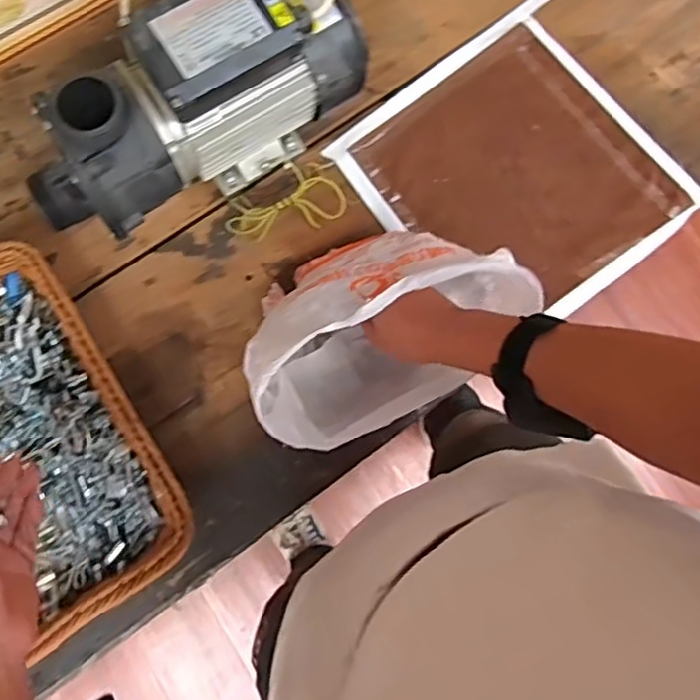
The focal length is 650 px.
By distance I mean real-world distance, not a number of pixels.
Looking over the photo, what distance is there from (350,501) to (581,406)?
989 millimetres

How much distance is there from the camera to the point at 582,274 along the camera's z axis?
743 millimetres

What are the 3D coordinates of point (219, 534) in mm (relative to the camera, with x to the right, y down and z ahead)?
(-134, 174, 675)

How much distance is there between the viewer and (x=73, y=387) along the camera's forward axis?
62.7cm

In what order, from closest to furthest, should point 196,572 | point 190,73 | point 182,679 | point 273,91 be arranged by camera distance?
point 190,73 < point 273,91 < point 196,572 < point 182,679

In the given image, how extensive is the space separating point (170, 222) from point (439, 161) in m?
0.308

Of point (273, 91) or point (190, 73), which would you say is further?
point (273, 91)

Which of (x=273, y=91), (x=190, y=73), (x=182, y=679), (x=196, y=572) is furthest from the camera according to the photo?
(x=182, y=679)

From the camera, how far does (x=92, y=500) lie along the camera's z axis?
603mm

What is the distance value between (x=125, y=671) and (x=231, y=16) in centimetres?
133.4

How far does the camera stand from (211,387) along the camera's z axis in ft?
2.264

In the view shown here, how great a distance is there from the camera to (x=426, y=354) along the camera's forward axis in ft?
1.986

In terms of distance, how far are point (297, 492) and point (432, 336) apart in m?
0.225

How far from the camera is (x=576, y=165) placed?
2.506 feet

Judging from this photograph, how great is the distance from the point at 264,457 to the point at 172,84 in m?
0.391

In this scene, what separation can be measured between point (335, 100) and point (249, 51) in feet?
0.447

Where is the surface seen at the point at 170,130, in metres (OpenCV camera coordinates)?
(-0.156, -0.189, 0.523)

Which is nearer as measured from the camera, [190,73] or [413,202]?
[190,73]

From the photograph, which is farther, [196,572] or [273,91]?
[196,572]

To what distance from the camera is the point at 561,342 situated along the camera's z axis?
19.80 inches

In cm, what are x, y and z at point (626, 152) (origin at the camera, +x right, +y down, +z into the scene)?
(31.4, -23.3, 76.6)

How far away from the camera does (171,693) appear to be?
1.405 meters

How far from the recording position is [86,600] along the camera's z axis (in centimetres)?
59.5
